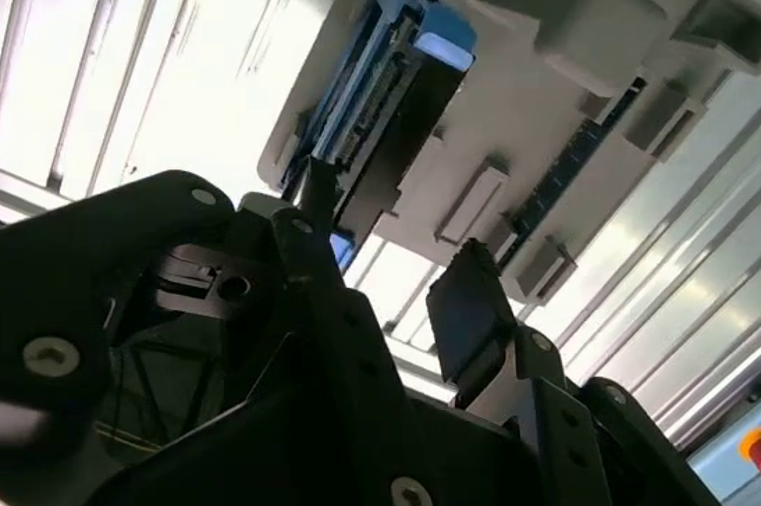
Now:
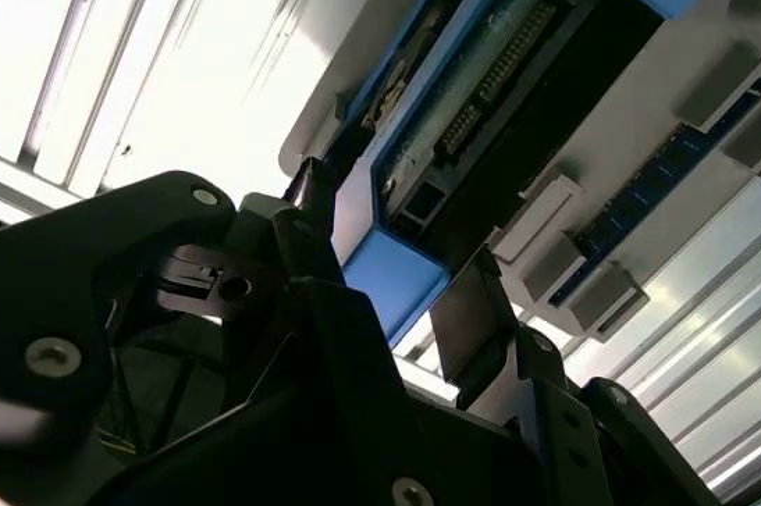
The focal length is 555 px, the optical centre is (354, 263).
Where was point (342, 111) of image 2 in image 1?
[302, 129]
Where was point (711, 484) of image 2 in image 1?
[666, 430]
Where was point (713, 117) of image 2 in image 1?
[604, 111]
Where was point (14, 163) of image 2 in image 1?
[44, 187]
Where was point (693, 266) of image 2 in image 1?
[619, 236]
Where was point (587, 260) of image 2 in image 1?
[519, 236]
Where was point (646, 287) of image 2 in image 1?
[580, 256]
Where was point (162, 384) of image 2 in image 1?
[183, 384]
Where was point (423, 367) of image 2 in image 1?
[397, 338]
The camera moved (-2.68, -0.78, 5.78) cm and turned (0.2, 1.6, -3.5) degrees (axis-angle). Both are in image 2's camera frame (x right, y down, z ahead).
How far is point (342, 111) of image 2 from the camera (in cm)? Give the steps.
In image 1: (302, 129)
Lens distortion: small
Corrected for the turn = (302, 129) rotated by (-0.2, -1.6, 3.5) degrees = (295, 127)
Disparity in x = 295 - 342 = -47 px
Pixels from centre = 295 - 354 = -59 px
Depth = (focal length * move right - pixels from centre * move ahead) / disparity = (555 * (-2.68) - (-59) * 5.78) / (-47) = (-1487.4 - (-341.02)) / (-47) = -1146.38 / (-47) = 24.4 cm
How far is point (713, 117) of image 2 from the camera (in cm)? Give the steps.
In image 1: (604, 111)
Lens distortion: small
Corrected for the turn = (604, 111) rotated by (-0.2, -1.6, 3.5) degrees = (594, 130)
Disparity in x = 594 - 713 = -119 px
Pixels from centre = 594 - 354 = 240 px
Depth = (focal length * move right - pixels from centre * move ahead) / disparity = (555 * (-2.68) - 240 * 5.78) / (-119) = (-1487.4 - 1387.2) / (-119) = -2874.6 / (-119) = 24.2 cm
